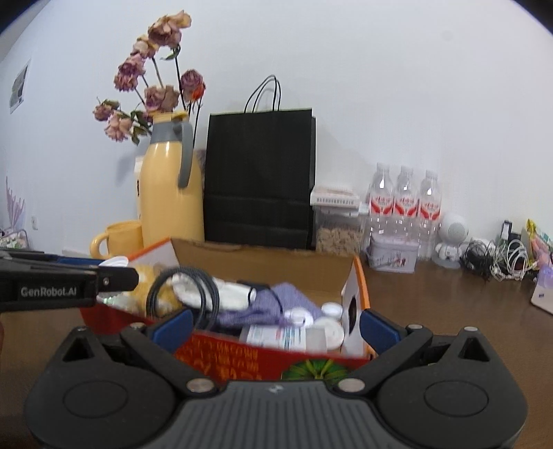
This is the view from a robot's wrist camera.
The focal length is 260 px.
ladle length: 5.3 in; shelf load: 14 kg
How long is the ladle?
5.3 in

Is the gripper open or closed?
The gripper looks open, with its two dark pads apart.

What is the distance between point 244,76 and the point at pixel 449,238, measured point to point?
67.9 centimeters

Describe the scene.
An open red box full of assorted items sits on a brown table against a white wall. Behind it are a yellow vase of dried-looking flowers, a black paper bag, a clear container and three clear bottles with red and white labels. Dark gripper parts are visible in the foreground, with more equipment at the left edge and some cables on the right.

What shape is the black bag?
Rectangular and upright

